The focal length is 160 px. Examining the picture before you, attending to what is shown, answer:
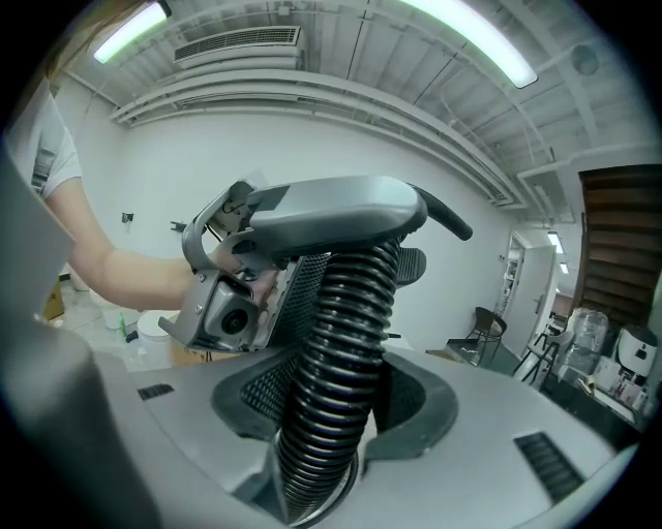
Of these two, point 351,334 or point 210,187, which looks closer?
point 351,334

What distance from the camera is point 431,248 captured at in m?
1.617

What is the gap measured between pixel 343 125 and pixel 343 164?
500 millimetres

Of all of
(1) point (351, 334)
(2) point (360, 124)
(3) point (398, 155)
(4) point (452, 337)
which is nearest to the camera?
(1) point (351, 334)

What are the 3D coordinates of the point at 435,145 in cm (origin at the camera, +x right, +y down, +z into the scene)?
(109.4, -129.4, 123.7)

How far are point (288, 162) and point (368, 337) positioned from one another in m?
1.709

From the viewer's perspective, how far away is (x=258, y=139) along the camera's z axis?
126.6 centimetres

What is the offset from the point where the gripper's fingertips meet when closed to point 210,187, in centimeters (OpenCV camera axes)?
(-126.1, -86.9, 116.3)

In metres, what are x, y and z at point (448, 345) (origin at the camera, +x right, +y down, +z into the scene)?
(1.664, 1.150, 1.818)

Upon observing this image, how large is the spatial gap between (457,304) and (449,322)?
0.924ft

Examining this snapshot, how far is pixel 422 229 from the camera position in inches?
62.01

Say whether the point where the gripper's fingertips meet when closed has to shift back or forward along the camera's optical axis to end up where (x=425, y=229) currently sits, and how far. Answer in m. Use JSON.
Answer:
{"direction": "forward", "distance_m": 1.473}

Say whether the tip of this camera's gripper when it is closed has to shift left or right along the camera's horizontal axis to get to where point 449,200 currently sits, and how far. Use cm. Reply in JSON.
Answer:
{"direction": "right", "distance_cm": 142.9}

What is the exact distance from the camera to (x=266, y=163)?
4.311 feet

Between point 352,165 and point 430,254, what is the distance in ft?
4.254

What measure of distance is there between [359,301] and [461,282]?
238.9 centimetres

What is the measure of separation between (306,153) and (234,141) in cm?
82.6

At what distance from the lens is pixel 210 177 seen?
49.35 inches

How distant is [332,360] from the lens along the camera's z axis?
74 millimetres

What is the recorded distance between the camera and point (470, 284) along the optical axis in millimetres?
1771

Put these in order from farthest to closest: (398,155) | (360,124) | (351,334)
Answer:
(398,155) → (360,124) → (351,334)

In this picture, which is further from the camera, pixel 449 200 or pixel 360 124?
pixel 449 200

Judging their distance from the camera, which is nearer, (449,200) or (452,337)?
(449,200)

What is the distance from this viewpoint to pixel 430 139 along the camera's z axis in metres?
1.167

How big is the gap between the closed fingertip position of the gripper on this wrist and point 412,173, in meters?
1.970

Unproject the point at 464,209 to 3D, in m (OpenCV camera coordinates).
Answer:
(1.717, -0.747, 1.618)

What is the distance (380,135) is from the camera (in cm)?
139.4
